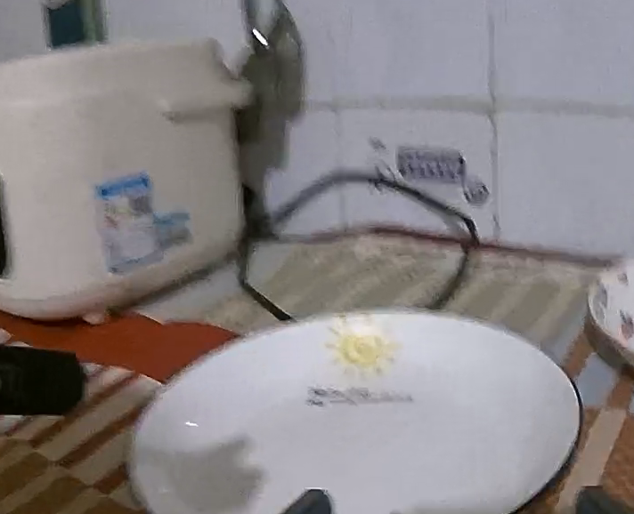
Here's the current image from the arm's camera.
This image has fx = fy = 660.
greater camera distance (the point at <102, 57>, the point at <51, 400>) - the point at <102, 57>
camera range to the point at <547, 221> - 52 centimetres
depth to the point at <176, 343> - 45 centimetres
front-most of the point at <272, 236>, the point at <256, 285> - the point at <256, 285>
